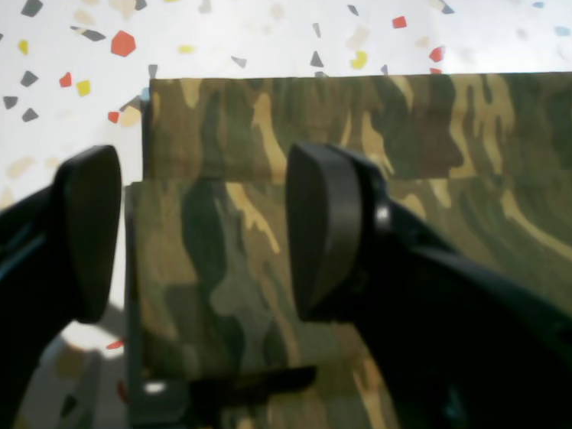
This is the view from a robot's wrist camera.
Subtracting the depth of pixel [191, 118] from that of pixel [326, 3] gives 43 millimeters.
Pixel [210, 23] lies at roughly 197 millimeters from the camera.
The camera sees pixel [310, 170] at a depth of 90 millimeters.
Checking pixel [172, 89] against pixel [409, 12], the farther from the camera turns out to be pixel [409, 12].
The depth at pixel [270, 47] is 202 millimeters.
